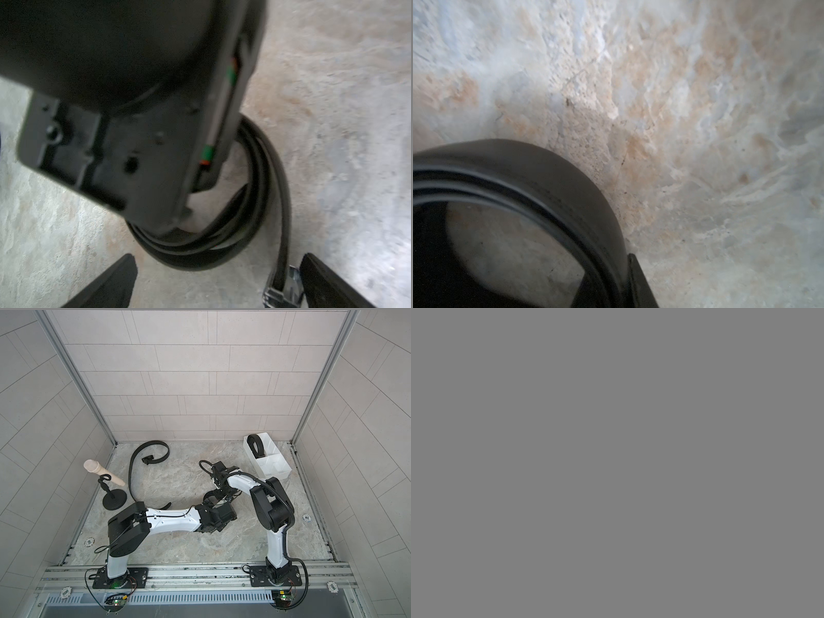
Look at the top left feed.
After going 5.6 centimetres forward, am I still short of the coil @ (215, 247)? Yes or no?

No

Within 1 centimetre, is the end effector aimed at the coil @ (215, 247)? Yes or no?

No

